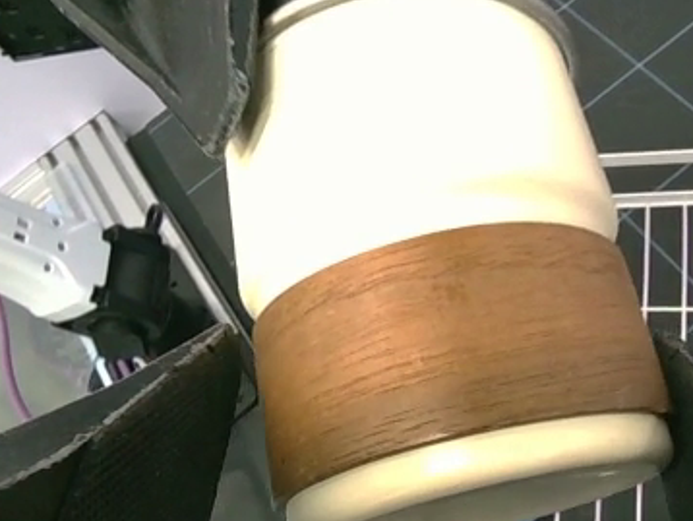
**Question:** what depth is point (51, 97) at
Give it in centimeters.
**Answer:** 83.7

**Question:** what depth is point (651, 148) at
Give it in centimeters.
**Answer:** 60.0

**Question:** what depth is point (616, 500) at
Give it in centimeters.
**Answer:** 50.5

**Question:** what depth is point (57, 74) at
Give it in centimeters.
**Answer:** 82.1

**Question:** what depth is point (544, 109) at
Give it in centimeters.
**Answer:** 12.3

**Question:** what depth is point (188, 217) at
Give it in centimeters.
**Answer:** 76.7

